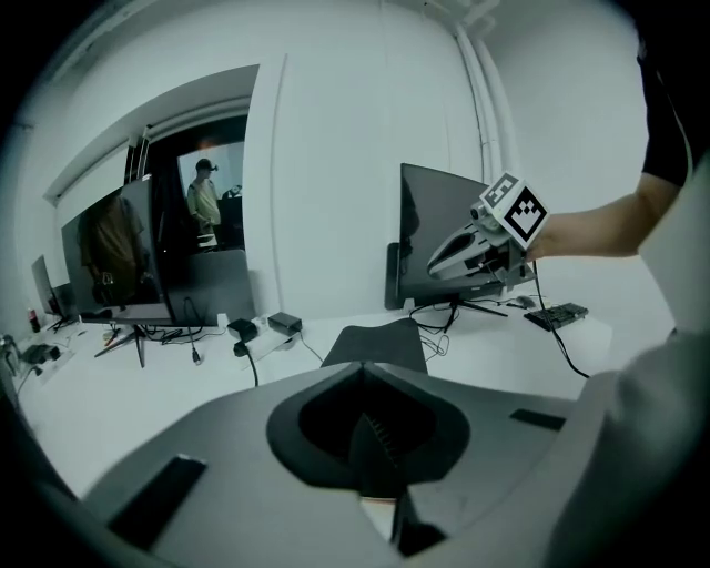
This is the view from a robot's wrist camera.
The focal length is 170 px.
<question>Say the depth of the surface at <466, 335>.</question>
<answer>About 44.1 cm.</answer>
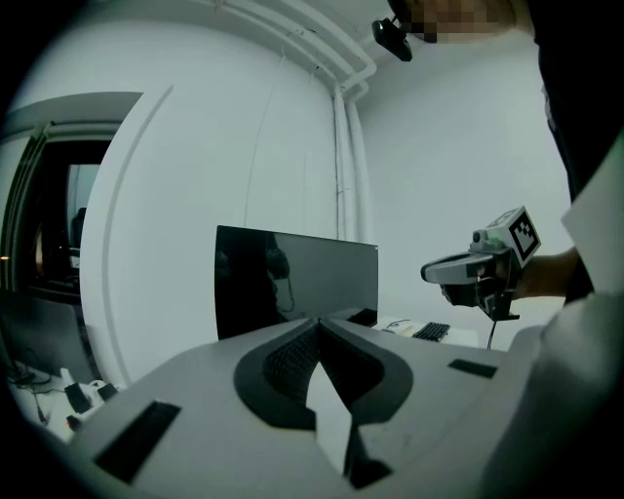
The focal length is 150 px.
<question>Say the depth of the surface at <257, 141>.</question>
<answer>About 56.0 cm.</answer>
